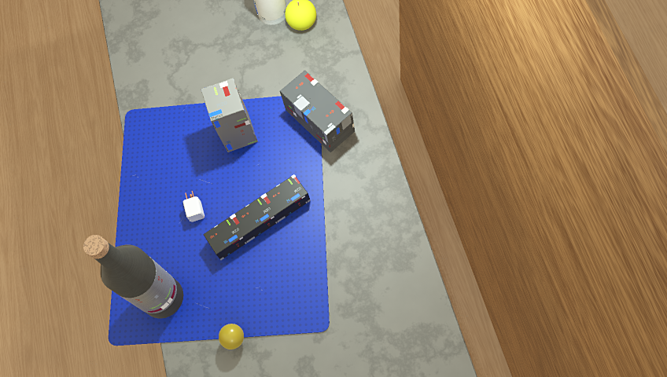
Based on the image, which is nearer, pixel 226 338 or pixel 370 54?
pixel 226 338

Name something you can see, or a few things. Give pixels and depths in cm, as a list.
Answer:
- box (318,111): 129.1 cm

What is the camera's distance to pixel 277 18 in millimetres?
1453

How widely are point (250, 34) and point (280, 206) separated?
1.351ft

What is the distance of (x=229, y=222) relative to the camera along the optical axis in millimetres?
1264

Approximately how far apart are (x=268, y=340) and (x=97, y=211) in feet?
3.916

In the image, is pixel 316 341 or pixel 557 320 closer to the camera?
pixel 316 341

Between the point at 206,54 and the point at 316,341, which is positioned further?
the point at 206,54

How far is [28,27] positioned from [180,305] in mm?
1701

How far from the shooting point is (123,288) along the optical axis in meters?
1.071

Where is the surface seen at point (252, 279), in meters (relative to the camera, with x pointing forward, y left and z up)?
(1.259, 0.145, -0.161)

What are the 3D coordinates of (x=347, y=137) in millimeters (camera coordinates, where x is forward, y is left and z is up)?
(1344, -26, 98)

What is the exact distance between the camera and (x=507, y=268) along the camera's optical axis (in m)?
1.580

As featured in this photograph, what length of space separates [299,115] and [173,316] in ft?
1.414

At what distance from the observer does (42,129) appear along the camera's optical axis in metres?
2.352

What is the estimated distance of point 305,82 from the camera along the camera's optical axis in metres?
1.317

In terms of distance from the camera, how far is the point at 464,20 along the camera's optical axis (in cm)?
133.2

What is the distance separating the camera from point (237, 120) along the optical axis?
1271 millimetres
